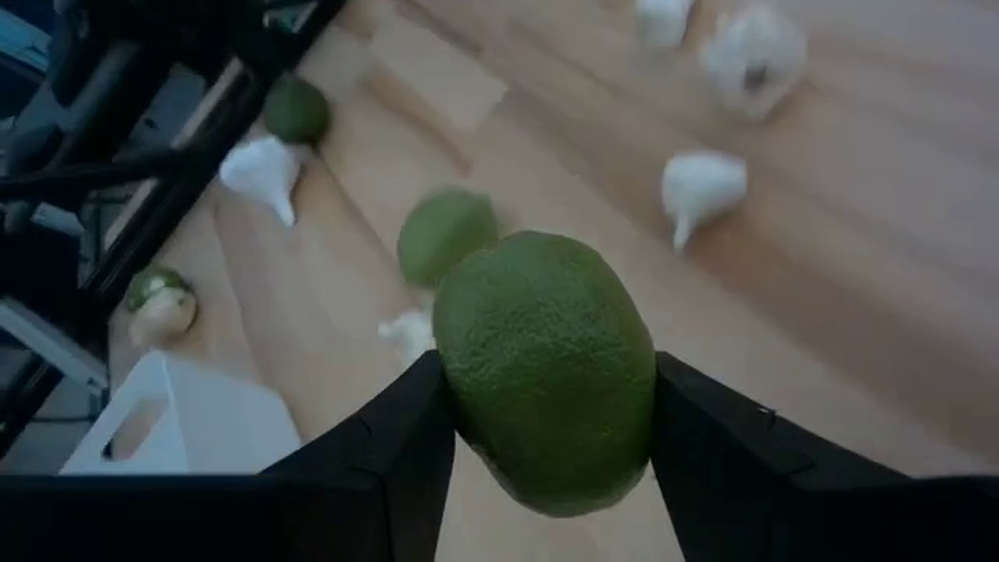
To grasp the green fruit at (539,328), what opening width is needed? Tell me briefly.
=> Probably around 3.7 centimeters.
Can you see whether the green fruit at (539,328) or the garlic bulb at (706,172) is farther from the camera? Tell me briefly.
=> The garlic bulb, I'd say.
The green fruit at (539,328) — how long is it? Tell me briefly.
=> 5.3 centimeters.
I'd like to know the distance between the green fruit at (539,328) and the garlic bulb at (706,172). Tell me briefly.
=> Straight line: 14.5 centimeters.
